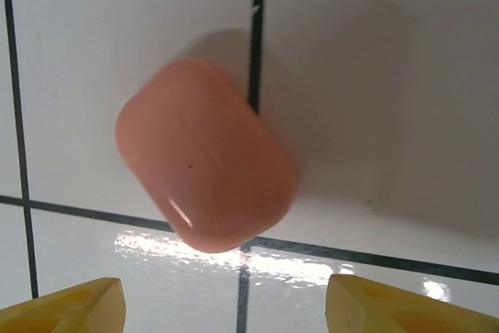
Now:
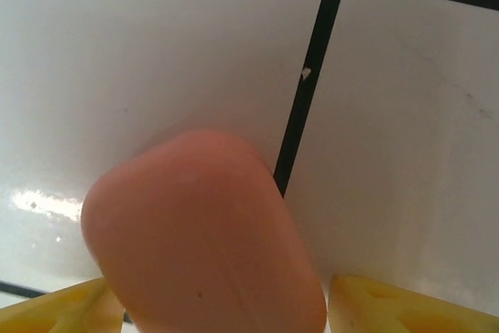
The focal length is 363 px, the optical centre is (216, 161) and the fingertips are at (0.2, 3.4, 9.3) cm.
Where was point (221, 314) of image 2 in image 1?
[207, 180]
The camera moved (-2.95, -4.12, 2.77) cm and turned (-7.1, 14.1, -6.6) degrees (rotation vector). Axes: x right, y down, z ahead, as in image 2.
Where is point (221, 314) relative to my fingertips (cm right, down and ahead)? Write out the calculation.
Same point in image 1: (207, 180)
Lens distortion: small
Without the rotation = (207, 180) rotated by (7.1, -14.1, 6.6) degrees = (116, 128)
Shift in y = 128 - 314 = -186 px
Pixels from centre = 128 - 161 = -33 px
Depth = (focal length × move down - pixels from centre × move ahead) / shift = (363 × (-4.12) - (-33) × 2.77) / (-186) = (-1495.56 - (-91.41)) / (-186) = -1404.15 / (-186) = 7.5 cm
Right of the camera = (x - centre x) × depth / focal length = (221 - 216) × 7.5 / 363 = 0.1 cm
Down from the camera = (y - centre y) × depth / focal length = (314 - 161) × 7.5 / 363 = 3.2 cm
From the fingertips = (right, down, depth) - fingertips = (0.1, 3.2, 7.5) - (0.2, 3.4, 9.3) = (-0.1, -0.2, -1.8) cm
Between the fingers? yes
